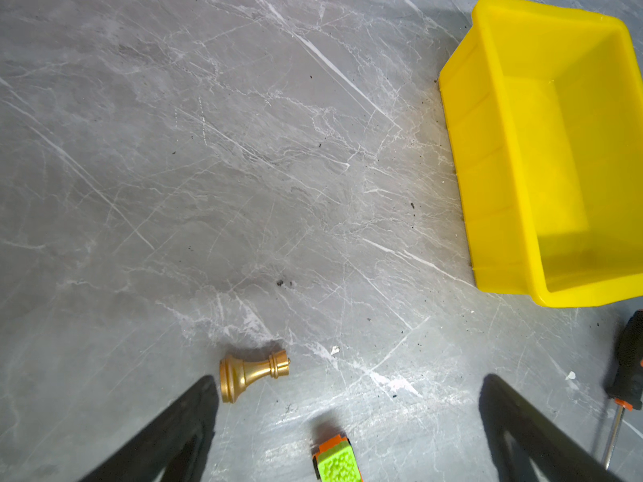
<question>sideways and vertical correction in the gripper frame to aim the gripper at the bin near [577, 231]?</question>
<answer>right: 25.5 centimeters, down: 4.4 centimeters</answer>
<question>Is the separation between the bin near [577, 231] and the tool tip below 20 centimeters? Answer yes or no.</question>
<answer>no</answer>
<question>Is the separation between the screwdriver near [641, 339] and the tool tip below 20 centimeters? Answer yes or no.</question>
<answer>no</answer>
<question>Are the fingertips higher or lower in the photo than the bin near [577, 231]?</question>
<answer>lower</answer>
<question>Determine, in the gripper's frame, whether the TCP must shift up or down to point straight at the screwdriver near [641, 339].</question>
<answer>down</answer>
